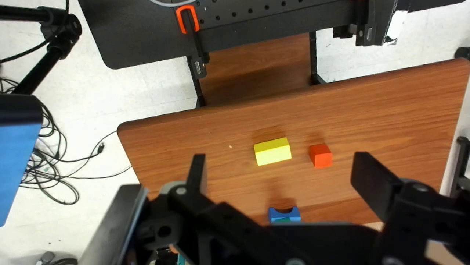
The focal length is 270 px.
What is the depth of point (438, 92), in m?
0.453
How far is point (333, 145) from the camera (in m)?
0.498
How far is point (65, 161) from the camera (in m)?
1.421
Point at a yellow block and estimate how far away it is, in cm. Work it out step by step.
Location: (271, 150)
Opposite edges: (255, 155), (289, 147)
Span in pixels = sqrt((289 - 255)^2 + (155 - 147)^2) = 35 px
Real span ≈ 6.0 cm
Depth = focal length * real span / span in pixels = 270 * 6.0 / 35 = 46.3 cm
